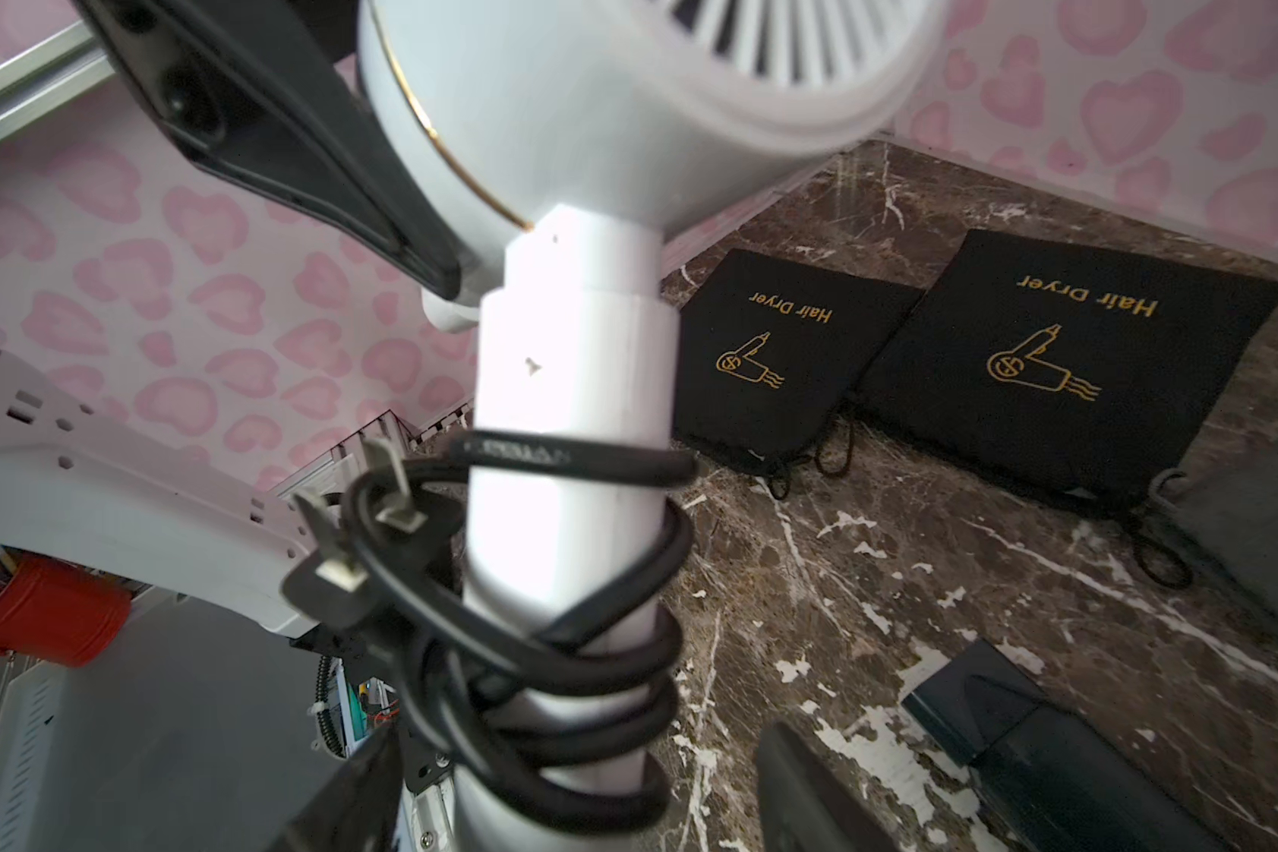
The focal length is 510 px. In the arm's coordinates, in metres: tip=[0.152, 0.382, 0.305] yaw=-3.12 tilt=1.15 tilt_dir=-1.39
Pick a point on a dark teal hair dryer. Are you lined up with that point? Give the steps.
Dark teal hair dryer: pixel (1084, 796)
Spot straight below the gripper: (736, 842)
Gap right in the picture ≈ 0.169 m
Gap up in the picture ≈ 0.012 m
Picture right, in the arm's axes = (cos(yaw), sin(yaw)) = (cos(-3.12), sin(-3.12)) = (-1.000, -0.022)
Picture up, in the arm's axes = (-sin(yaw), cos(yaw)) = (0.022, -1.000)
Move = gap right · picture right + gap up · picture up = 0.169 · (-1.000, -0.022) + 0.012 · (0.022, -1.000) = (-0.169, -0.016) m
Goal = tip + move = (0.152, 0.382) + (-0.169, -0.016) = (-0.017, 0.366) m
Length of the move = √((-0.169)² + (-0.016)²) = 0.170 m
Lined up (within 0.02 m)? 0.170 ≥ 0.02, so no
